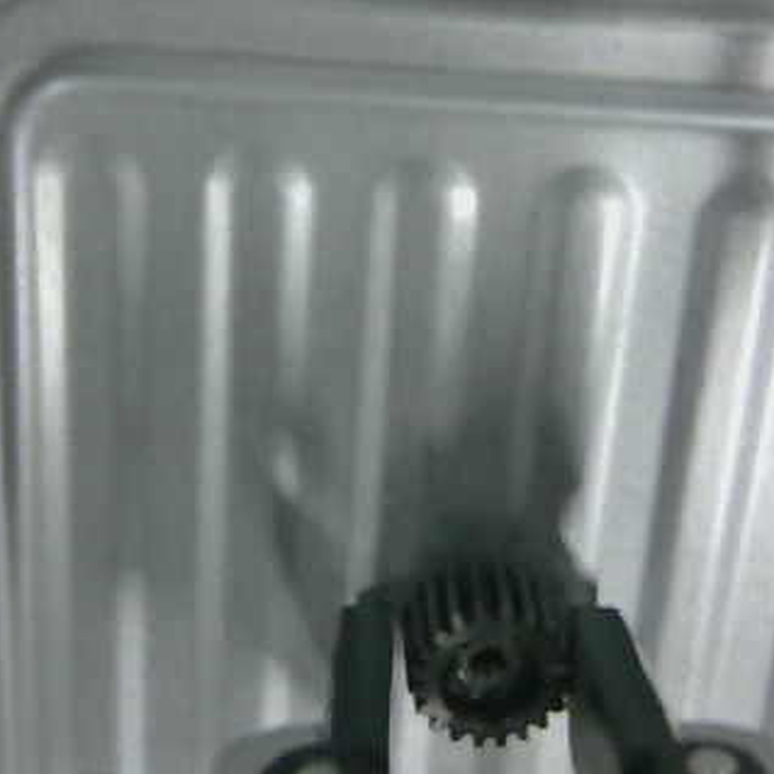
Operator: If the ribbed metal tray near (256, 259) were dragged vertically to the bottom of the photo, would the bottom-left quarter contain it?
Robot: Yes.
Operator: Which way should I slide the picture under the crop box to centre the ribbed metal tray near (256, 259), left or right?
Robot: Right.
